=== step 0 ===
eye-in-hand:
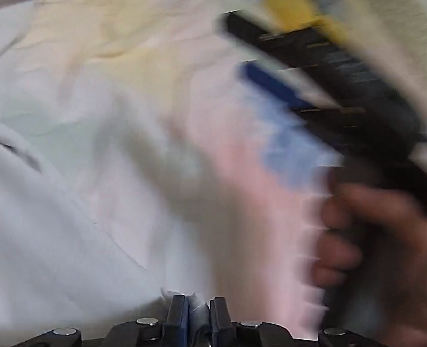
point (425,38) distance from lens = 111.7 cm
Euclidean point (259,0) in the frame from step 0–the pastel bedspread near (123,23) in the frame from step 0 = 65.5 cm
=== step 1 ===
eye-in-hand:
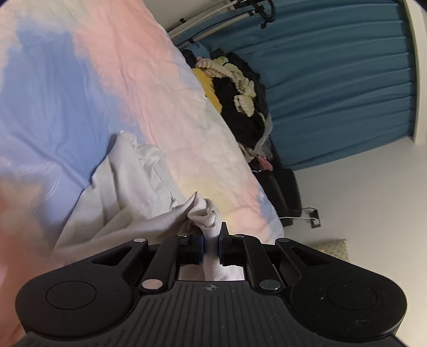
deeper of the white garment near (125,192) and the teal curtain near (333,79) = the teal curtain
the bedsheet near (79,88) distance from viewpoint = 21.7 cm
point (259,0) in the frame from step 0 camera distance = 92.7 cm
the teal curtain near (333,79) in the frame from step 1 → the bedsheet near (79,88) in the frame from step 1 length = 176.1 cm
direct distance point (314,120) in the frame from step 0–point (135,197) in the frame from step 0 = 14.4 cm
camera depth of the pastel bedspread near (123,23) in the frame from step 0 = 38.4 cm
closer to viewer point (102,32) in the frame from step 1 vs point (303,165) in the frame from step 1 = point (102,32) in the frame from step 1
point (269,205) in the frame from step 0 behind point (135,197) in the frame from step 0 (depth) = 16.4 cm
